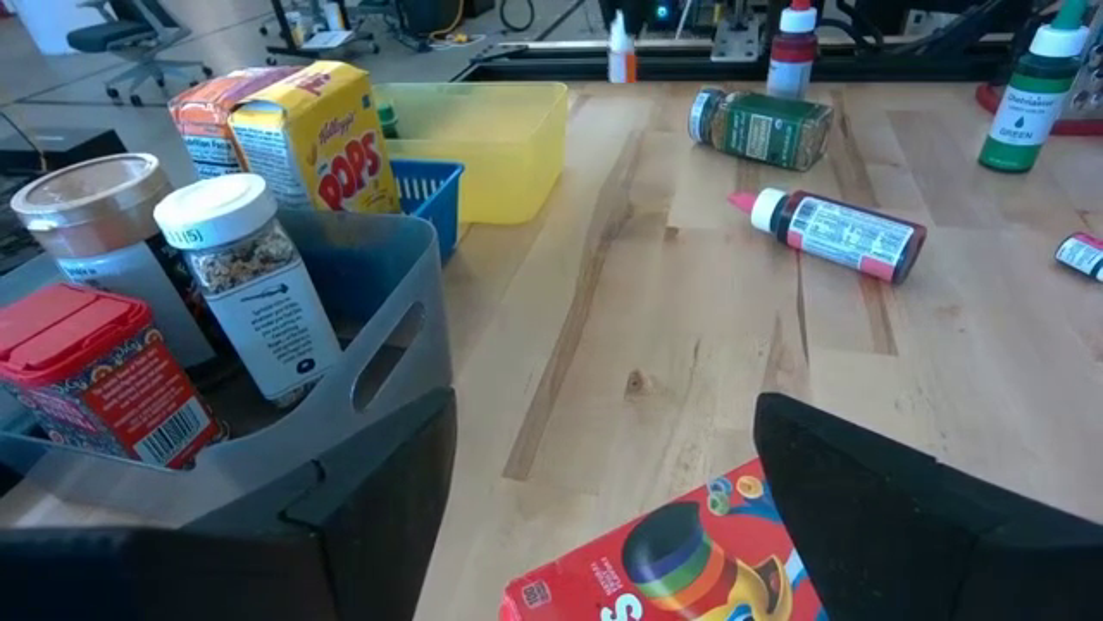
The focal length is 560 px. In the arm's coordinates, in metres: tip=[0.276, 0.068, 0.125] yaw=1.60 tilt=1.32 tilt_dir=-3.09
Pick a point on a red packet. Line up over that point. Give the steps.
Red packet: pixel (690, 561)
Going straight down, the gripper lands: below the picture
Gap right in the picture: about 0.023 m
Gap up in the picture: about 0.016 m
Picture right, in the arm's axes = (cos(yaw), sin(yaw)) = (cos(1.60), sin(1.60)) = (-0.029, 1.000)
Picture up, in the arm's axes = (-sin(yaw), cos(yaw)) = (-1.000, -0.029)
Move = gap right * picture right + gap up * picture up = 0.023 * (-0.029, 1.000) + 0.016 * (-1.000, -0.029) = (-0.017, 0.023) m
Target = tip + move = (0.276, 0.068) + (-0.017, 0.023) = (0.259, 0.091) m
Length of the move = sqrt((-0.017)^2 + 0.023^2) = 0.029 m
Already lined up (within 0.02 m)? 0.029 >= 0.02, so no
